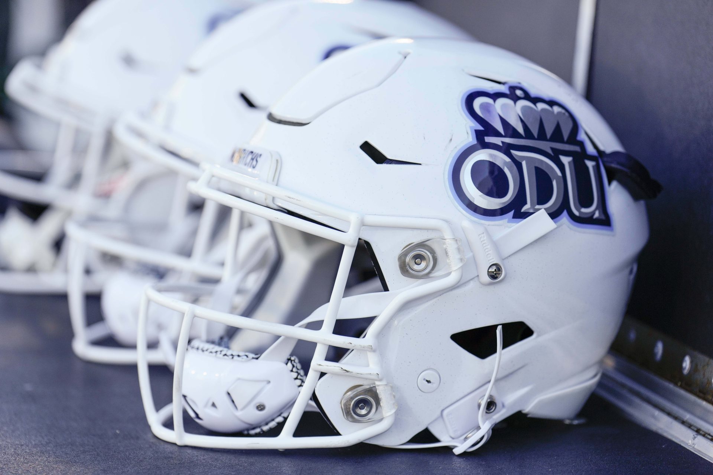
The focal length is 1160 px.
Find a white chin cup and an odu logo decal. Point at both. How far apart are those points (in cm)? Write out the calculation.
White chin cup: at (238, 388), depth ≈ 70.5 cm
Odu logo decal: at (526, 161), depth ≈ 70.4 cm
Offset in the image plane ≈ 22.2 cm
Depth offset = 70.5 − 70.4 = 0.1 cm
Total distance = √(offset in the image plane² + depth offset²) = √(22.2² + 0.1²) = 22.2 cm
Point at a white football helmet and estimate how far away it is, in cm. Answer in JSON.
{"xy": [437, 245], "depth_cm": 68.8}
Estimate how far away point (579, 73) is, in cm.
92.3
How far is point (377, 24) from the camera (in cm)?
89.9
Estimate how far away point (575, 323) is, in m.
0.727
